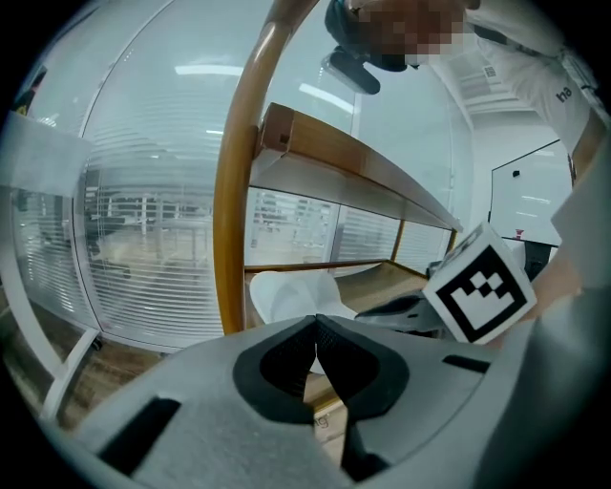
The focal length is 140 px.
What depth would a depth sensor at the camera report for pixel 364,255?
Options: 1.115m | 1.894m | 3.216m | 0.657m
-> 0.657m
Pixel 397,164 from pixel 278,252, distance?
Options: 0.253m | 0.711m | 0.424m | 1.192m
-> 0.711m
Straight-line distance, pixel 194,256 to pixel 364,255?
Options: 0.299m | 0.455m | 0.693m
-> 0.693m
